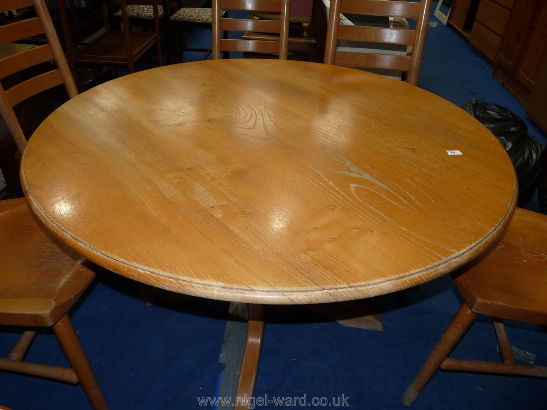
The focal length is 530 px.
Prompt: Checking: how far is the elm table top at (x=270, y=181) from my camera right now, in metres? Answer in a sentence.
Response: From the look of it, the elm table top at (x=270, y=181) is 1.24 m from the camera.

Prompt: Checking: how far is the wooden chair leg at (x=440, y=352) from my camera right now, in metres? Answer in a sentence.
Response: From the look of it, the wooden chair leg at (x=440, y=352) is 1.47 m from the camera.

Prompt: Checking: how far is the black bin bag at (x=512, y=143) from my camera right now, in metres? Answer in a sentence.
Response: From the look of it, the black bin bag at (x=512, y=143) is 2.18 m from the camera.

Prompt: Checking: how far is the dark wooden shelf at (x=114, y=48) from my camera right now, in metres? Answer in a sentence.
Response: From the look of it, the dark wooden shelf at (x=114, y=48) is 3.00 m from the camera.

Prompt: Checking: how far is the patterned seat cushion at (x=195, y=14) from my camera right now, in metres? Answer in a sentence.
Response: From the look of it, the patterned seat cushion at (x=195, y=14) is 3.37 m from the camera.

